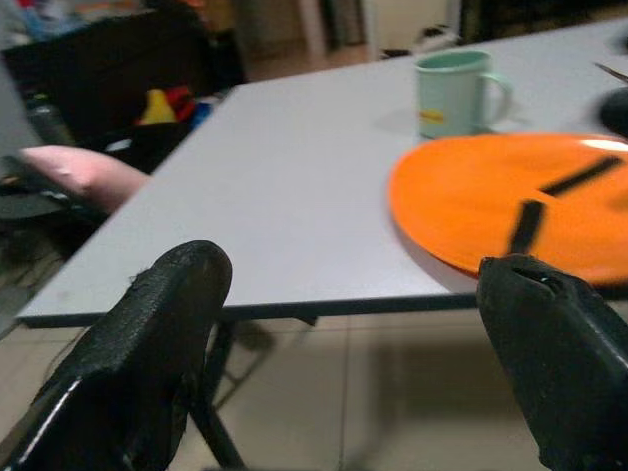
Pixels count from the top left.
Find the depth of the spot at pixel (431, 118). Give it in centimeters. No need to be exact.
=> 46 centimeters
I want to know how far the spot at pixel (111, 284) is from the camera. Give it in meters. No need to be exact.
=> 0.36 meters
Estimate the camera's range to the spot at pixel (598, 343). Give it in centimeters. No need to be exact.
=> 6 centimeters
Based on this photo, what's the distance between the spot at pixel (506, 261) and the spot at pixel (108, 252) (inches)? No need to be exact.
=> 16 inches
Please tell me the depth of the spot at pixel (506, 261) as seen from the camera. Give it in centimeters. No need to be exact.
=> 9 centimeters
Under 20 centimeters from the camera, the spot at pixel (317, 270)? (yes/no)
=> no
